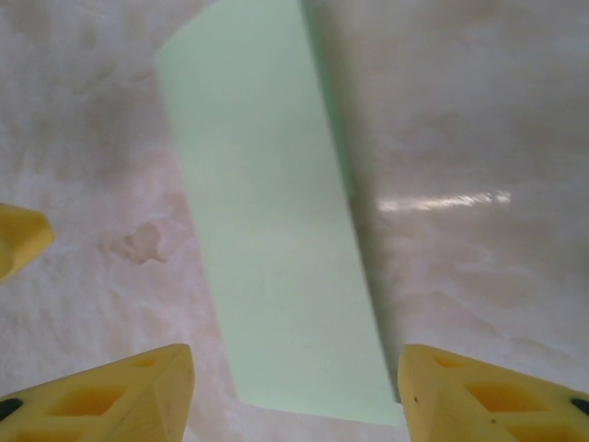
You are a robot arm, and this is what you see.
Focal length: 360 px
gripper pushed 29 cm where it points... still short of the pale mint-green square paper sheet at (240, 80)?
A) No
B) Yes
A)
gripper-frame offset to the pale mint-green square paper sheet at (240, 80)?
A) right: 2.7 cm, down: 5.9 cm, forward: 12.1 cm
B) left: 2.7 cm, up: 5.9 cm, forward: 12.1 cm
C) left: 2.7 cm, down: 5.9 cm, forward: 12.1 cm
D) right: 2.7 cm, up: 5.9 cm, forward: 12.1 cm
B)
